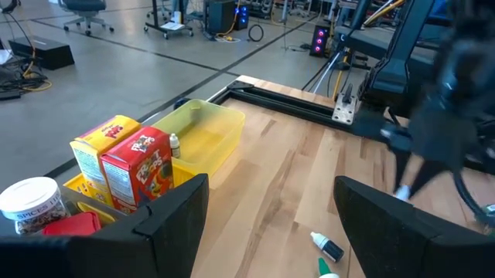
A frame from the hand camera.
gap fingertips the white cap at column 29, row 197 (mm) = 248
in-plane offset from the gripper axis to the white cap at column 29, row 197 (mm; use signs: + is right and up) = [-215, -72]
